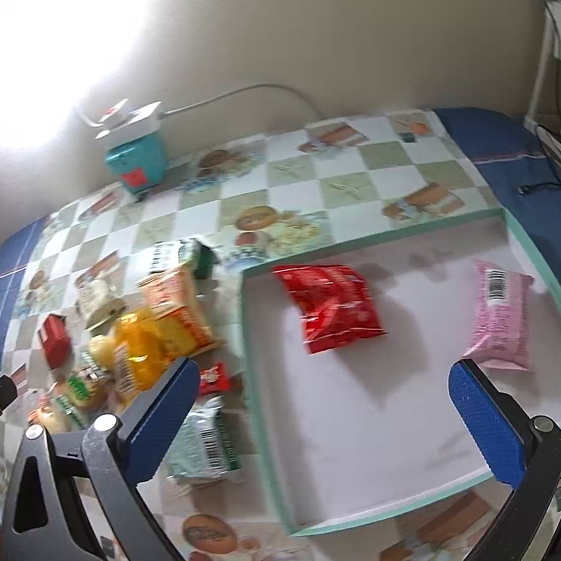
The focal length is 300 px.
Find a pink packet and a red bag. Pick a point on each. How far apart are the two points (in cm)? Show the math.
Pink packet: pixel (502, 318), depth ≈ 20.7 cm
Red bag: pixel (331, 308), depth ≈ 23.1 cm
Offset across the image ≈ 13.7 cm
Depth offset = 23.1 - 20.7 = 2.4 cm
Total distance = sqrt(offset across the image^2 + depth offset^2) = sqrt(13.7^2 + 2.4^2) = 13.9 cm
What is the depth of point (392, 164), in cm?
37.9
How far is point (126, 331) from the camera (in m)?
0.234
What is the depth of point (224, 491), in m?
0.188
